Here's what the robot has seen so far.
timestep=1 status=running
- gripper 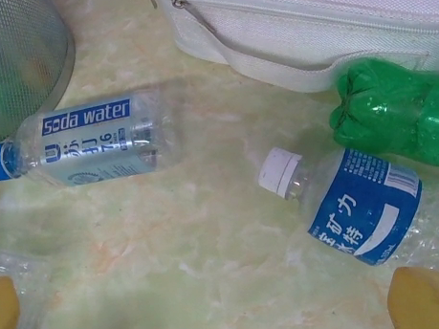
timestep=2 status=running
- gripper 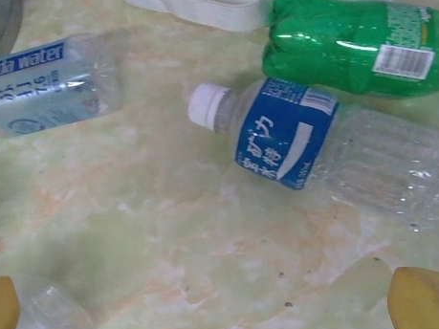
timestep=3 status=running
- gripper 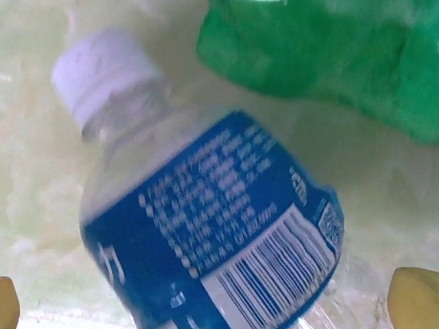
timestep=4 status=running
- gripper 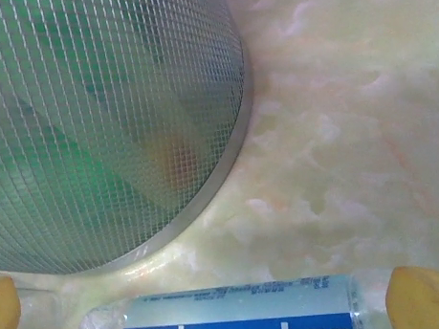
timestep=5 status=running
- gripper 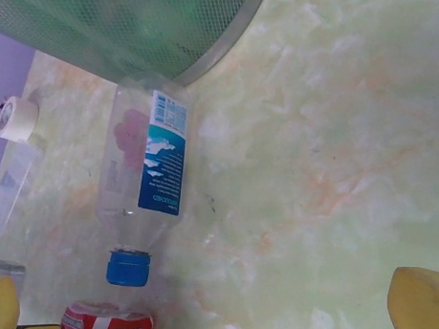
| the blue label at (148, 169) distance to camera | 26.5 cm |
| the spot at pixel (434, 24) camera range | 20.7 cm |
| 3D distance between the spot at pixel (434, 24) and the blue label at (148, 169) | 19.5 cm |
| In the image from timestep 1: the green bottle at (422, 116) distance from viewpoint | 23.2 cm |
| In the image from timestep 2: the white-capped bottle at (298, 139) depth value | 21.2 cm |
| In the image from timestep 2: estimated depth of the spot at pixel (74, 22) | 35.5 cm |
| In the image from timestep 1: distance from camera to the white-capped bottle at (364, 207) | 21.6 cm |
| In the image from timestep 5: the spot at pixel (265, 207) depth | 24.7 cm |
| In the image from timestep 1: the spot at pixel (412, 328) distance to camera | 8.9 cm |
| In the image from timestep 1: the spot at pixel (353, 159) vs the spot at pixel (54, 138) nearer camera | the spot at pixel (353, 159) |
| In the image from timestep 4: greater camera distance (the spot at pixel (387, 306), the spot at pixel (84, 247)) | the spot at pixel (84, 247) |
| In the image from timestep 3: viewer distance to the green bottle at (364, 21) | 7.6 cm |
